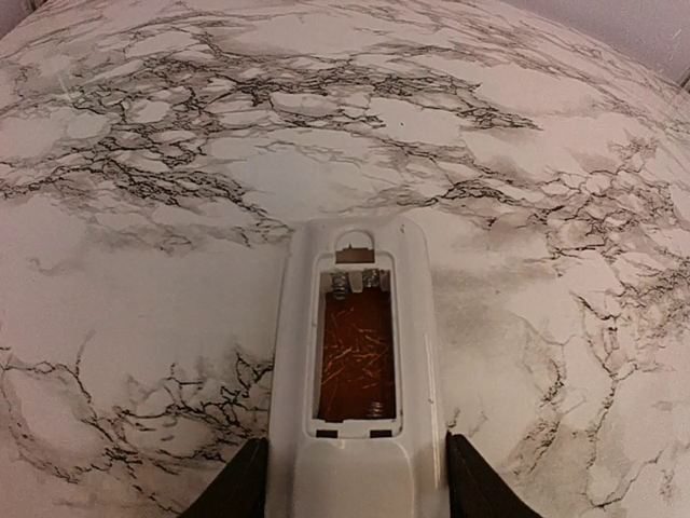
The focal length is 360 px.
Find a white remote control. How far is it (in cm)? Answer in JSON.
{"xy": [293, 325], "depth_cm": 10.4}
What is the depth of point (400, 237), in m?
0.120
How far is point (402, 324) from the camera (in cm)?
10.1
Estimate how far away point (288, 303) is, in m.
0.109
